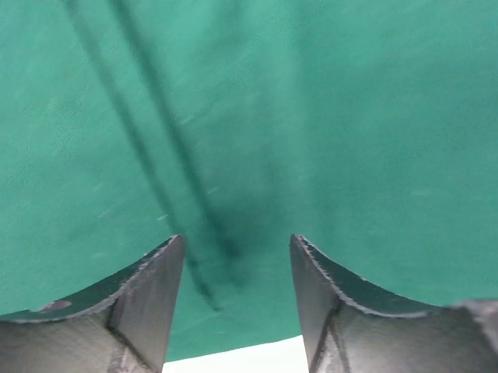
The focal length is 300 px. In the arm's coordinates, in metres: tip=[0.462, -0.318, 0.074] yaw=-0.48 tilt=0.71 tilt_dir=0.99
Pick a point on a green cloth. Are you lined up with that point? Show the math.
Green cloth: pixel (232, 124)
Going straight down, the gripper lands at: (234, 216)
Error right in the picture: about -0.001 m
Error up in the picture: about 0.058 m
Picture right, in the arm's axes = (cos(yaw), sin(yaw)) = (cos(-0.48), sin(-0.48)) = (0.887, -0.462)
Picture up, in the arm's axes = (-sin(yaw), cos(yaw)) = (0.462, 0.887)
Move = error right * picture right + error up * picture up = -0.001 * (0.887, -0.462) + 0.058 * (0.462, 0.887) = (0.026, 0.052) m
Target = tip + move = (0.462, -0.318) + (0.026, 0.052) = (0.488, -0.266) m
Distance to move = sqrt(0.026^2 + 0.052^2) = 0.058 m
Lined up (within 0.02 m)? 0.058 >= 0.02, so no
